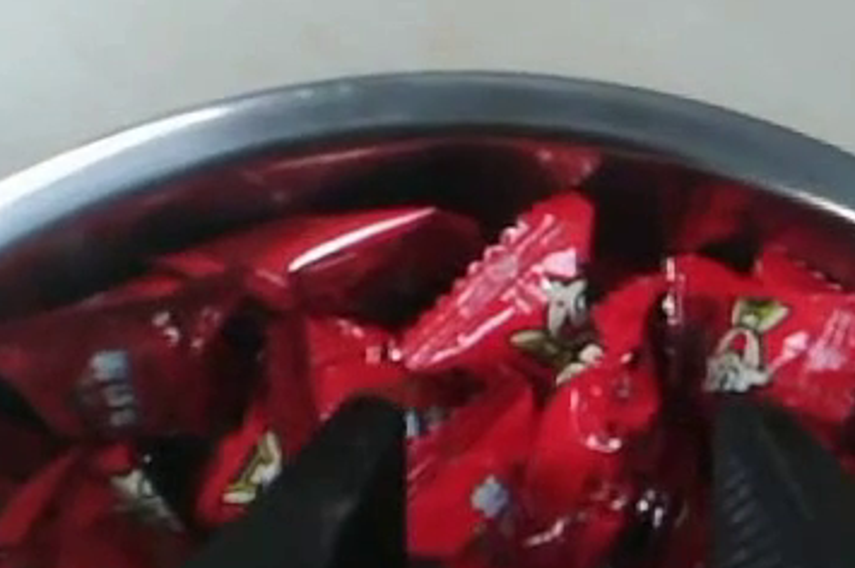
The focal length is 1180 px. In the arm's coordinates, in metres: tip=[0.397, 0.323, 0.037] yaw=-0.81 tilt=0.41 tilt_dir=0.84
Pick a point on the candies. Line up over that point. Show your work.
Candies: at (535, 335)
Going straight down, the gripper lands at: (565, 434)
Error right in the picture: about -0.004 m
Error up in the picture: about 0.012 m
Picture right, in the arm's axes = (cos(yaw), sin(yaw)) = (cos(-0.81), sin(-0.81)) = (0.689, -0.724)
Picture up, in the arm's axes = (-sin(yaw), cos(yaw)) = (0.724, 0.689)
Move = error right * picture right + error up * picture up = -0.004 * (0.689, -0.724) + 0.012 * (0.724, 0.689) = (0.006, 0.011) m
Target = tip + move = (0.397, 0.323) + (0.006, 0.011) = (0.403, 0.334) m
Distance to move = sqrt(0.006^2 + 0.011^2) = 0.013 m
Lined up to begin with (within 0.02 m)? 0.013 < 0.02, so yes
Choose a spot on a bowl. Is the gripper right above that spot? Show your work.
Bowl: at (526, 97)
Going straight down, the gripper lands at: (565, 434)
Error right in the picture: about -0.005 m
Error up in the picture: about 0.041 m
Picture right, in the arm's axes = (cos(yaw), sin(yaw)) = (cos(-0.81), sin(-0.81)) = (0.689, -0.724)
Picture up, in the arm's axes = (-sin(yaw), cos(yaw)) = (0.724, 0.689)
Move = error right * picture right + error up * picture up = -0.005 * (0.689, -0.724) + 0.041 * (0.724, 0.689) = (0.026, 0.032) m
Target = tip + move = (0.397, 0.323) + (0.026, 0.032) = (0.423, 0.355) m
Distance to move = sqrt(0.026^2 + 0.032^2) = 0.041 m
Lined up (within 0.02 m)? 0.041 >= 0.02, so no
